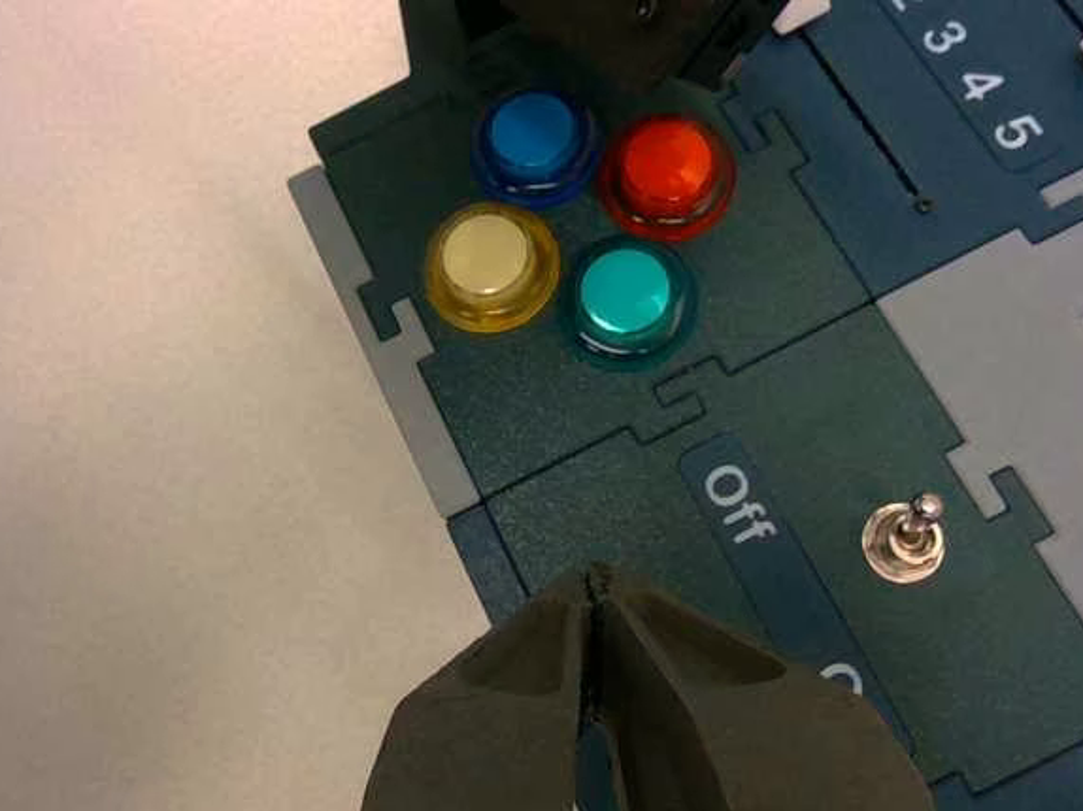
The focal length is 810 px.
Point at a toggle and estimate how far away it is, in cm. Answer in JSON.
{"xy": [904, 538], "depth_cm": 16.3}
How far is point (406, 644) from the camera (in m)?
0.262
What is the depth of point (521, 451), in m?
0.182
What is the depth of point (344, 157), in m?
0.204
